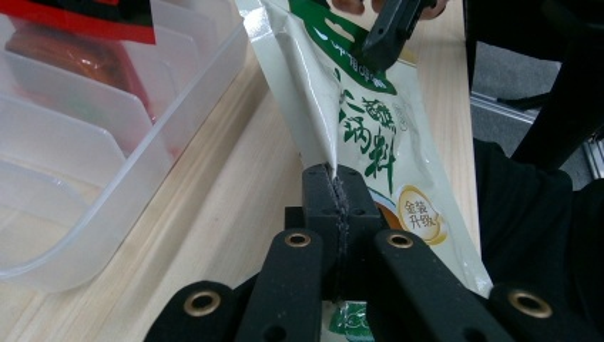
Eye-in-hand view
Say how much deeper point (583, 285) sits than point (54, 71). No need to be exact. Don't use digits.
Eight centimetres
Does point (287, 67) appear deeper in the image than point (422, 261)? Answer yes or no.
Yes
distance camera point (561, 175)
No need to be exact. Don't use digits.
Thirty-three centimetres
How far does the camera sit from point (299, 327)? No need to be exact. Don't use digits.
Five centimetres
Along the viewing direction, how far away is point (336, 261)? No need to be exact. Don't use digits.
Eight centimetres
